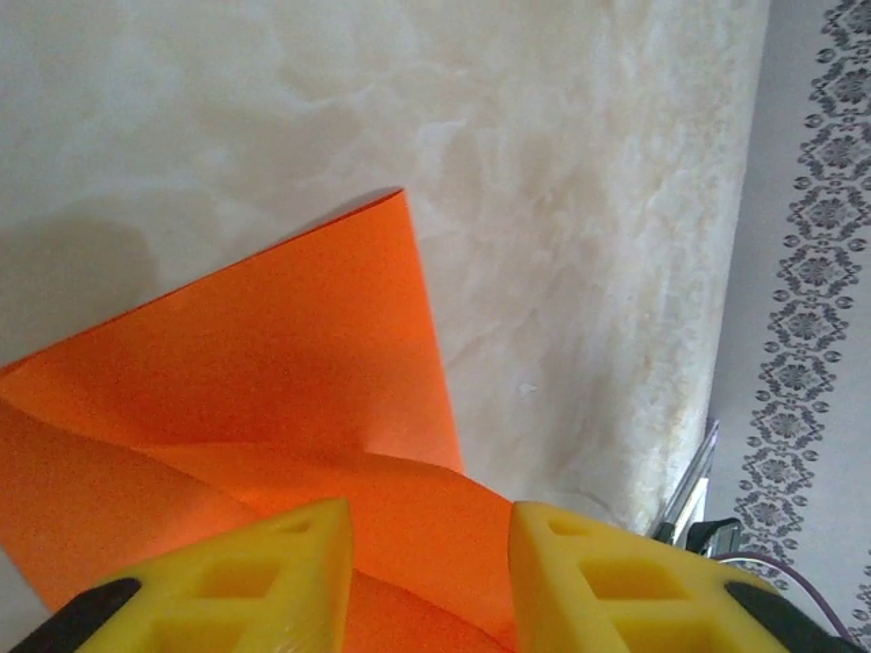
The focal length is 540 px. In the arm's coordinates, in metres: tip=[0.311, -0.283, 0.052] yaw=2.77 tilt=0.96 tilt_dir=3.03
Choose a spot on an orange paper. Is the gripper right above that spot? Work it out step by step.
Orange paper: at (274, 387)
Going straight down, the gripper lands at: (310, 474)
Error right in the image ≈ -0.002 m
Error up in the image ≈ 0.017 m
Image right, in the arm's axes = (cos(yaw), sin(yaw)) = (cos(2.77), sin(2.77)) = (-0.932, 0.363)
Image up, in the arm's axes = (-sin(yaw), cos(yaw)) = (-0.363, -0.932)
Move = error right × image right + error up × image up = -0.002 × (-0.932, 0.363) + 0.017 × (-0.363, -0.932) = (-0.004, -0.017) m
Goal = tip + move = (0.311, -0.283) + (-0.004, -0.017) = (0.307, -0.300) m
Length of the move = √((-0.004)² + (-0.017)²) = 0.017 m
Lined up (within 0.02 m)? 0.017 < 0.02, so yes
